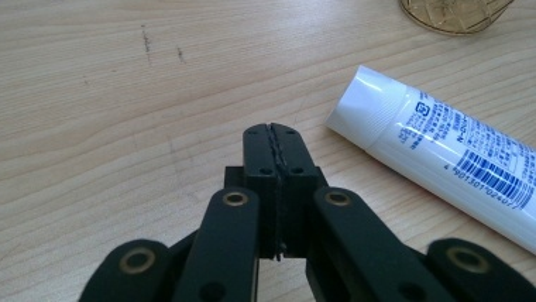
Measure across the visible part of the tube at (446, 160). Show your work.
True span ≈ 3.9 cm
Endpoints: (428, 191), (471, 119)
Span in pixels = √((471 − 428)² + (191 − 119)²) = 84 px
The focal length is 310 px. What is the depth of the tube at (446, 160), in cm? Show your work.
Distance = focal length × true span ÷ span in pixels = 310 × 3.9 ÷ 84 = 14.4 cm
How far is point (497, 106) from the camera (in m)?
0.189
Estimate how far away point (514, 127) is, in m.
0.181
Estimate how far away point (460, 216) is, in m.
0.152
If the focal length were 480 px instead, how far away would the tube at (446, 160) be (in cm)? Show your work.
Distance = focal length × true span ÷ span in pixels = 480 × 3.9 ÷ 84 = 22.3 cm
